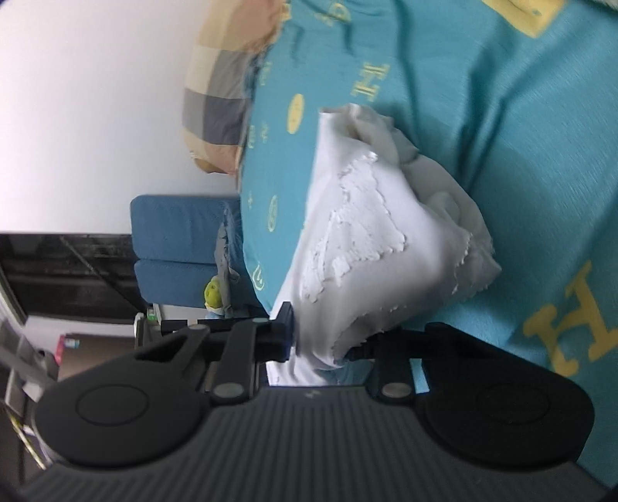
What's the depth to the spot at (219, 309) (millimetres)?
1317 millimetres
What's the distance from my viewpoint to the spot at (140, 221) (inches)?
51 inches
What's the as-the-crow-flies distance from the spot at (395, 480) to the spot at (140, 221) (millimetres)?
1556 millimetres
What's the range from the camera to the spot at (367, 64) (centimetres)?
26 centimetres
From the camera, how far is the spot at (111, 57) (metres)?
0.80 metres
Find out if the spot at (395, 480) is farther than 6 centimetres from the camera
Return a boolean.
False
